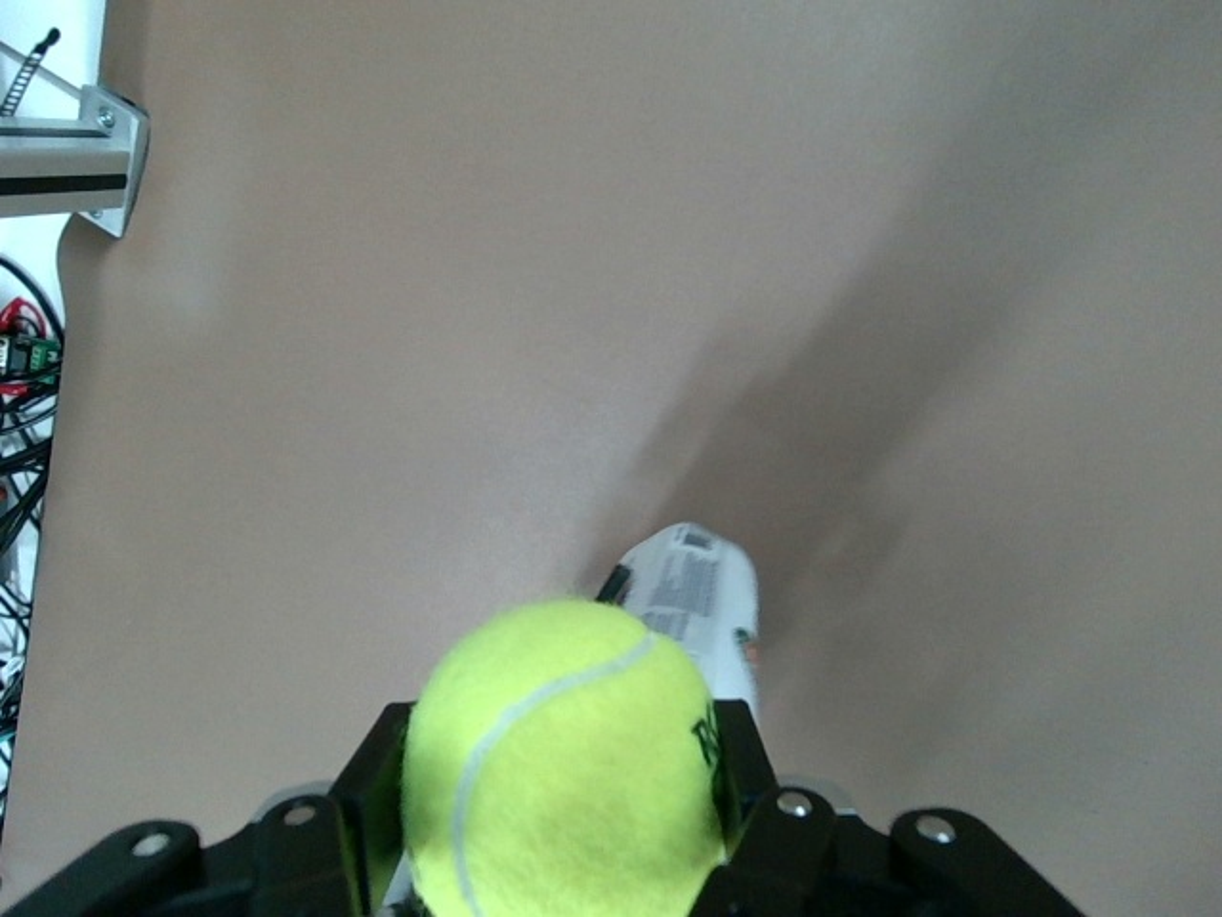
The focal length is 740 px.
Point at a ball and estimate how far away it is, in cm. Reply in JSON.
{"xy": [568, 761], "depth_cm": 12.0}
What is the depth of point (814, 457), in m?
0.41
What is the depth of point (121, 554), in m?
0.60
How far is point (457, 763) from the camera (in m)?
0.12
